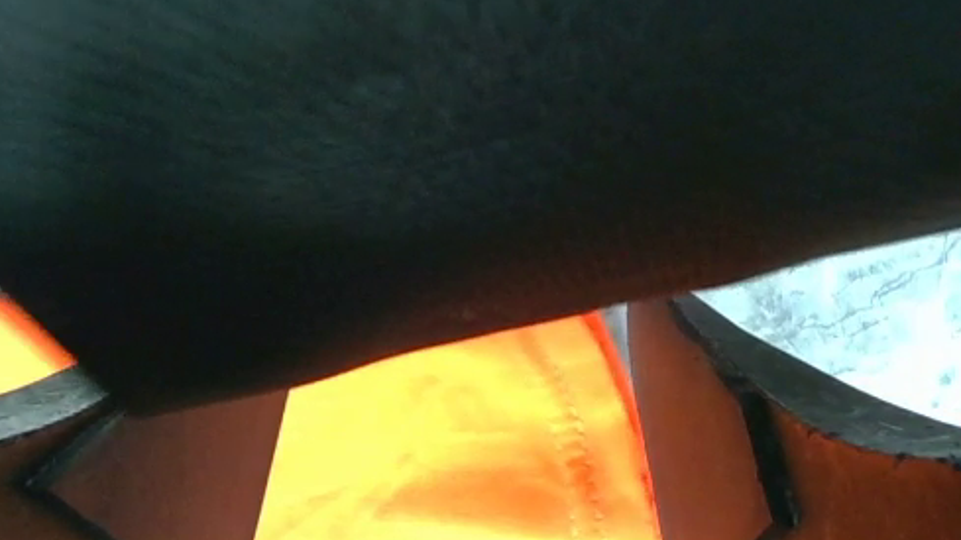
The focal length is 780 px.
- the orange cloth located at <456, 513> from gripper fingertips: 0.076m
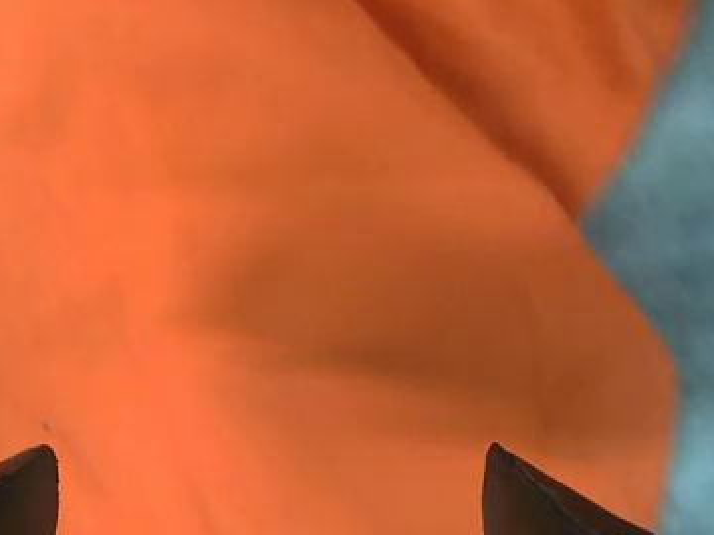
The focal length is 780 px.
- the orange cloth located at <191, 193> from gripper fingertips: 0.071m
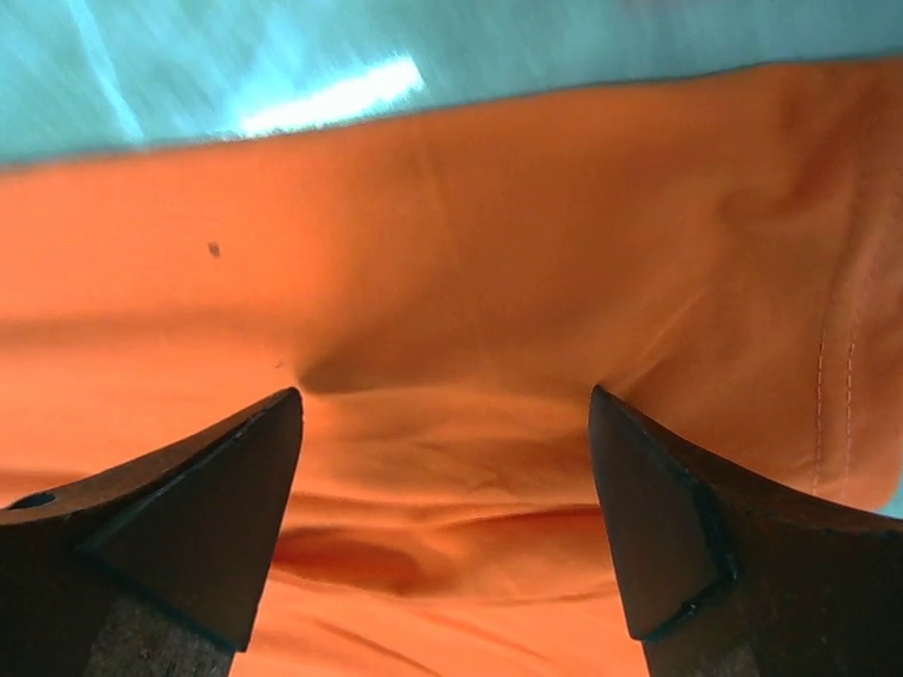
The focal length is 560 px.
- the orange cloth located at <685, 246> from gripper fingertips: 0.072m
